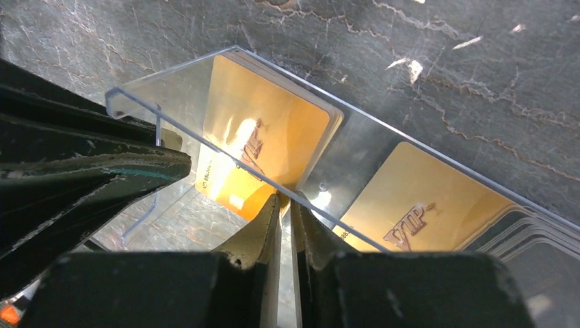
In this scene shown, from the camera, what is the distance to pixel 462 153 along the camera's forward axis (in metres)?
0.115

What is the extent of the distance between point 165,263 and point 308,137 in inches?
4.09

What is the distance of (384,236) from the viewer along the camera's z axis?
0.474 feet

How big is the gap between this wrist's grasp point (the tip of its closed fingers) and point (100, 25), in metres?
0.135

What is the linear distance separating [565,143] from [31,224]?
172 mm

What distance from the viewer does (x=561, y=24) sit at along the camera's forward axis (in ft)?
0.278

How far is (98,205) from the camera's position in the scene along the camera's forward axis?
0.357ft

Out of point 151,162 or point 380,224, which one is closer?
point 151,162

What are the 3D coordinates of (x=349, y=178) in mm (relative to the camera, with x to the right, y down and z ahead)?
(29, 6, 140)

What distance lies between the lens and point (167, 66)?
15.2cm

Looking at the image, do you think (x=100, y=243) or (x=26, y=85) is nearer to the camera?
(x=26, y=85)

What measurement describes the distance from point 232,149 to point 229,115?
0.65 inches

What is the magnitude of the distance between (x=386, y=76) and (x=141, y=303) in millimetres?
108

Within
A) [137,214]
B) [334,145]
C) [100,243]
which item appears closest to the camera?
[334,145]

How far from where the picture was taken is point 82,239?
107 mm

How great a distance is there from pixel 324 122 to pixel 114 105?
0.080 m

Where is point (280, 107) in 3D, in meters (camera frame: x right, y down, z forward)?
(-0.004, -0.025, 0.128)

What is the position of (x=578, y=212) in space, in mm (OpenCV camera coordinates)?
(108, 17, 109)

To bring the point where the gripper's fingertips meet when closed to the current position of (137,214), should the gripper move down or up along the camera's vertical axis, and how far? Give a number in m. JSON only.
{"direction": "down", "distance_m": 0.025}

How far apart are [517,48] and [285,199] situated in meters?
0.099

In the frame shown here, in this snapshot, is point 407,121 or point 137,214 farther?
point 137,214

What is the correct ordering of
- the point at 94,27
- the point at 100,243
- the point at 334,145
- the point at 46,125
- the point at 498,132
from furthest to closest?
the point at 100,243
the point at 94,27
the point at 334,145
the point at 498,132
the point at 46,125

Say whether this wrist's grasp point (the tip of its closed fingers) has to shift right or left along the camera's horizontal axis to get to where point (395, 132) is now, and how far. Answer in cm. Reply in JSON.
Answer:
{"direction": "right", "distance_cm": 4.5}

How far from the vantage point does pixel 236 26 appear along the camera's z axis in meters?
0.125

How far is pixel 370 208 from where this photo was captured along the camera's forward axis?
14.1 centimetres

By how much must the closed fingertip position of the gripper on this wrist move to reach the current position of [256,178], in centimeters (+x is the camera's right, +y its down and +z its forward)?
(-1.5, -1.0, 0.2)

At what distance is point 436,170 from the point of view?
0.121 metres
